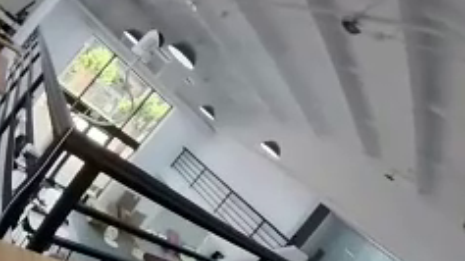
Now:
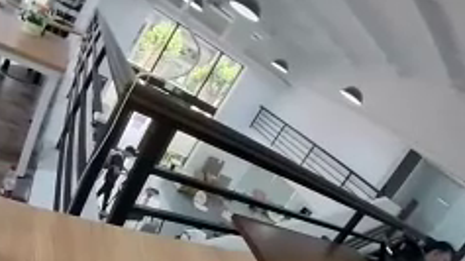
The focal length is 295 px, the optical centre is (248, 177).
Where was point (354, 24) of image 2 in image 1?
[280, 84]
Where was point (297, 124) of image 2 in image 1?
[217, 170]
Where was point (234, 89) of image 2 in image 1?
[160, 127]
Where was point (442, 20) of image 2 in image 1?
[358, 92]
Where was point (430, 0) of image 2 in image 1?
[350, 74]
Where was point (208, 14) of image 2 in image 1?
[147, 54]
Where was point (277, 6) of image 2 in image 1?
[213, 57]
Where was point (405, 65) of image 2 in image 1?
[322, 127]
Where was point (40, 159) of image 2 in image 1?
out of view
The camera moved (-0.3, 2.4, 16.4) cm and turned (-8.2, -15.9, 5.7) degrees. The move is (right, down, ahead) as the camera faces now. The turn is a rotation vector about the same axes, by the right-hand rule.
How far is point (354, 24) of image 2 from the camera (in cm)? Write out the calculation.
In image 1: (280, 84)
Lens distortion: too large to triangulate
Depth ≈ 479.0 cm
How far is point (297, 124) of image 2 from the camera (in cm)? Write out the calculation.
In image 1: (217, 170)
Lens distortion: small
Corrected for the turn = (217, 170) rotated by (8.2, 15.9, -5.7) degrees = (297, 126)
Parallax in y = 126 - 124 = 2 px, too small to triangulate
Depth ≈ 664.9 cm
